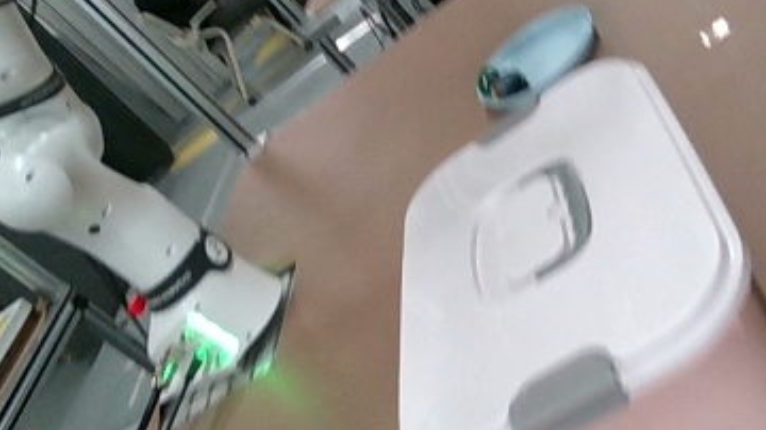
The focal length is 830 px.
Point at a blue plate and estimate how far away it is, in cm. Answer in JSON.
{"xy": [537, 52], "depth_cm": 113.0}
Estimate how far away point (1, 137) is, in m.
0.936
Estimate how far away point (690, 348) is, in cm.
41.8
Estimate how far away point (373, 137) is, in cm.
135.2
